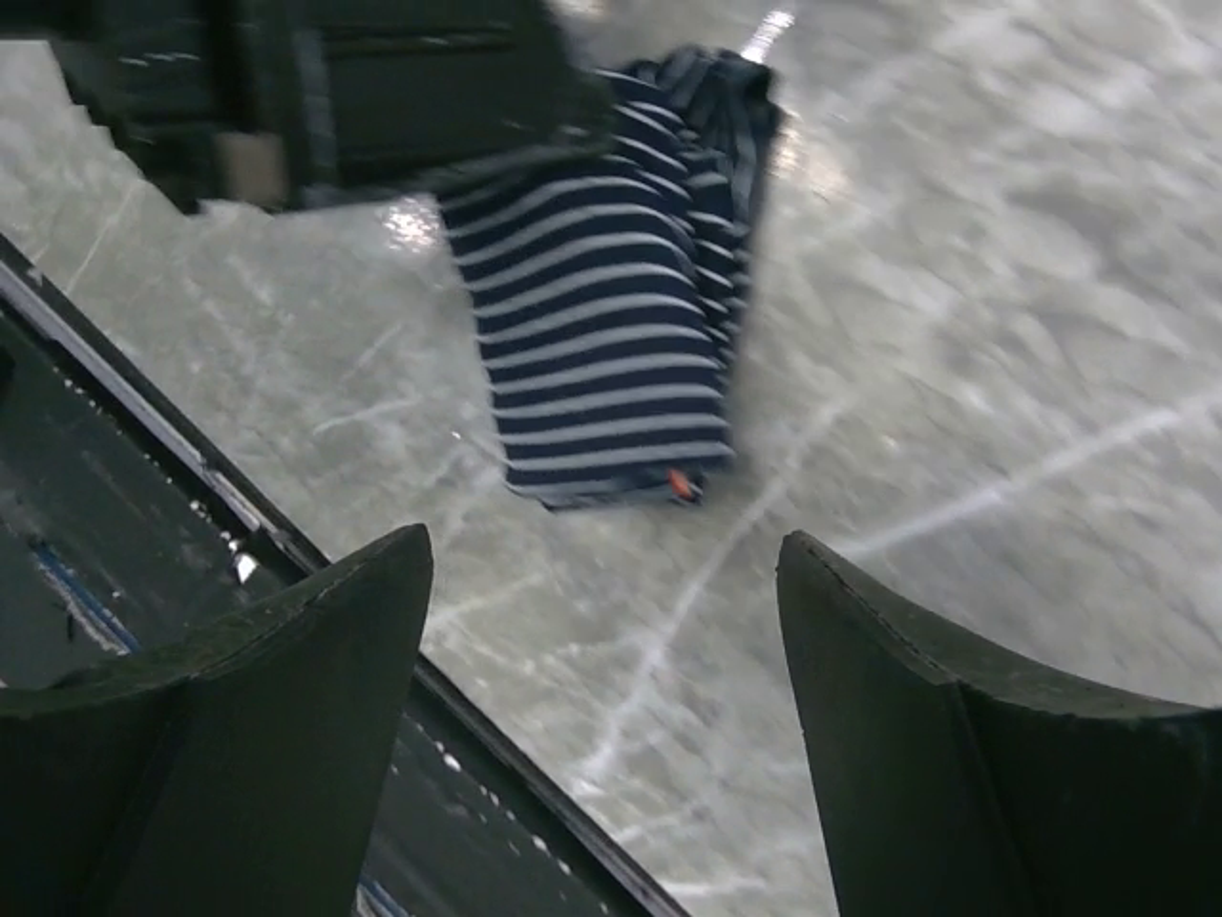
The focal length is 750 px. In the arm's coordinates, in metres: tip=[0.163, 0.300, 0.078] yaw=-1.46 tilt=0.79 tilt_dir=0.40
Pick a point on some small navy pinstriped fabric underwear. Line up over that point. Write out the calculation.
Small navy pinstriped fabric underwear: at (600, 266)
Going straight down, the gripper lands at: (655, 507)
Offset right in the image ≈ -0.011 m
Offset up in the image ≈ 0.059 m
Image right, in the arm's axes = (cos(yaw), sin(yaw)) = (cos(-1.46), sin(-1.46)) = (0.111, -0.994)
Image up, in the arm's axes = (-sin(yaw), cos(yaw)) = (0.994, 0.111)
Move = offset right * image right + offset up * image up = -0.011 * (0.111, -0.994) + 0.059 * (0.994, 0.111) = (0.057, 0.017) m
Goal = tip + move = (0.163, 0.300) + (0.057, 0.017) = (0.220, 0.317) m
Distance to move = sqrt(0.057^2 + 0.017^2) = 0.059 m
Lined up already (within 0.02 m)? 0.059 >= 0.02, so no
